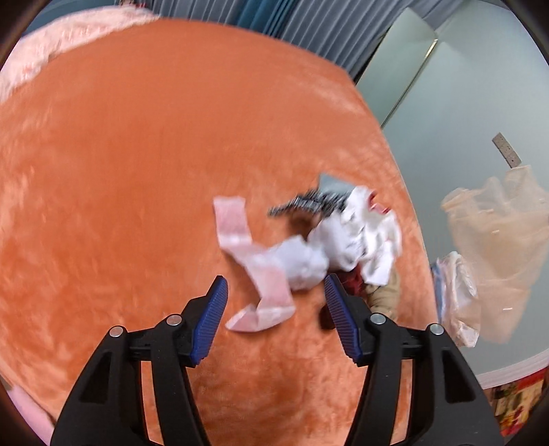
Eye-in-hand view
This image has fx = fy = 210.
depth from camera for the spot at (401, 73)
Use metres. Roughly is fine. About 1.37 m.
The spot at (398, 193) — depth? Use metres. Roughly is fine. Roughly 0.44 m.
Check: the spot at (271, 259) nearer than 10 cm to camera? No
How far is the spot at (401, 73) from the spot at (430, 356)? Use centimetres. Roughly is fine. approx 230 cm
